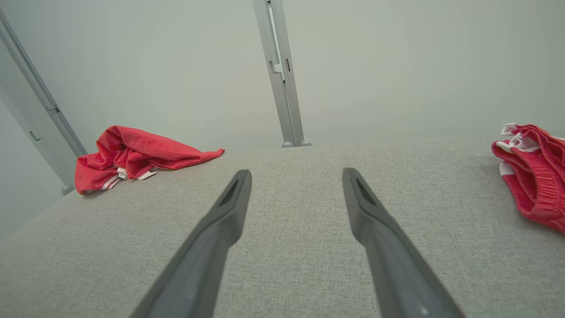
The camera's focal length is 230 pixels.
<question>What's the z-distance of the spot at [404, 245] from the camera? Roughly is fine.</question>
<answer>I'd estimate 7 centimetres.</answer>
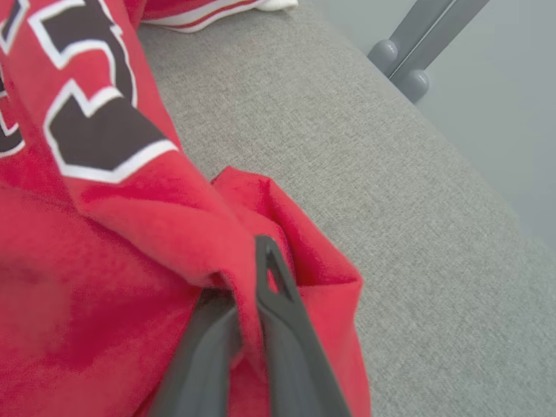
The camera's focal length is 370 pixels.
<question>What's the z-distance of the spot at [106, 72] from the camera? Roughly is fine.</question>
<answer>I'd estimate 9 centimetres.</answer>
